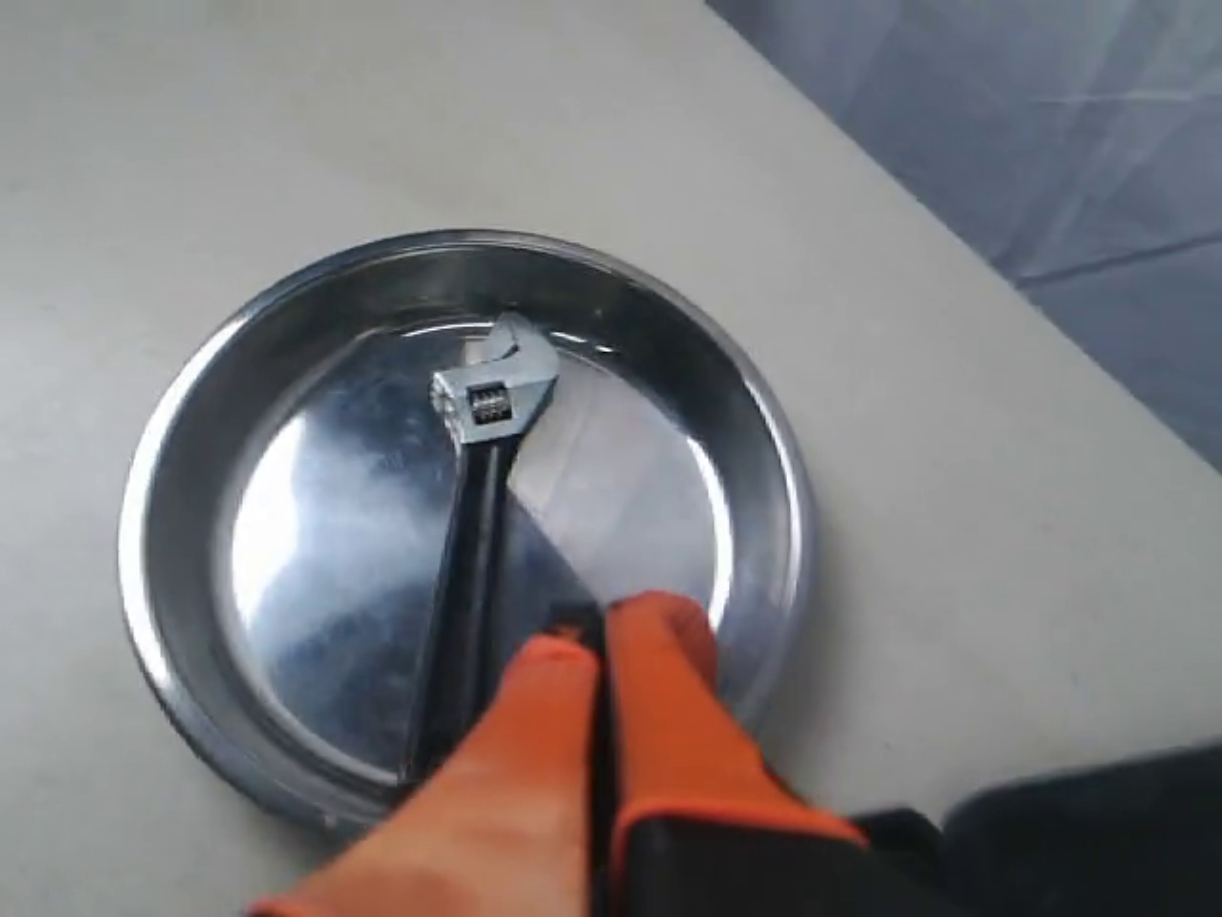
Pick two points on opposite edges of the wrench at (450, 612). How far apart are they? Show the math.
Real size ≈ 17.8 cm
Endpoints: (418, 782), (506, 315)
Apparent size = sqrt((506 - 418)^2 + (782 - 315)^2) = 475 px
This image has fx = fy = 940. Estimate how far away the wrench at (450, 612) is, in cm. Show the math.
Distance = focal length * real size / apparent size = 940 * 17.8 / 475 = 35.2 cm
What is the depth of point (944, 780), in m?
0.34
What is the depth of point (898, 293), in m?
0.45
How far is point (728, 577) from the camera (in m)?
0.34
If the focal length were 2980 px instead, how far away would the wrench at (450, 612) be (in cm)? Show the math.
Distance = focal length * real size / apparent size = 2980 * 17.8 / 475 = 111.7 cm
